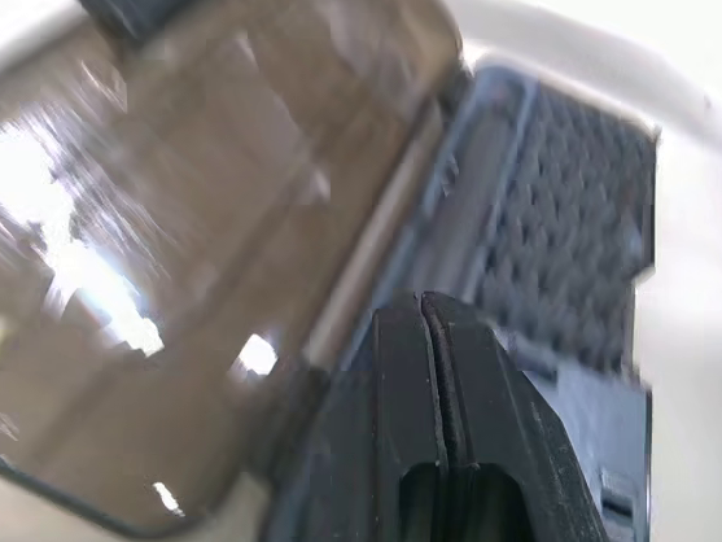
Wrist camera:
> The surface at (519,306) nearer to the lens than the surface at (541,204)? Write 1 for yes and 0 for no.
1
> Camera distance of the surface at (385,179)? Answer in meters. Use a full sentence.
Along the camera's viewing axis, the surface at (385,179) is 0.185 m out.
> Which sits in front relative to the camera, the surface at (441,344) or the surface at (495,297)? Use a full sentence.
Of the two, the surface at (441,344) and the surface at (495,297), the one nearest the camera is the surface at (441,344).
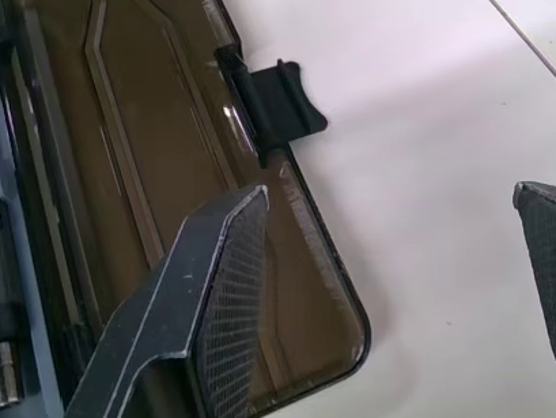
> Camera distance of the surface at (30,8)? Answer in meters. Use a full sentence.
Along the camera's viewing axis, the surface at (30,8) is 0.223 m out.
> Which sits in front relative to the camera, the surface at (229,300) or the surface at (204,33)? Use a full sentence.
Of the two, the surface at (229,300) and the surface at (204,33), the one nearest the camera is the surface at (229,300).
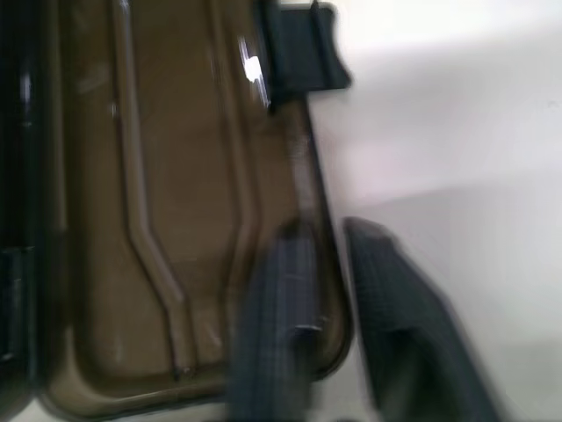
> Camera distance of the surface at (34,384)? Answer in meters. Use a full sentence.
Along the camera's viewing axis, the surface at (34,384) is 0.082 m out.
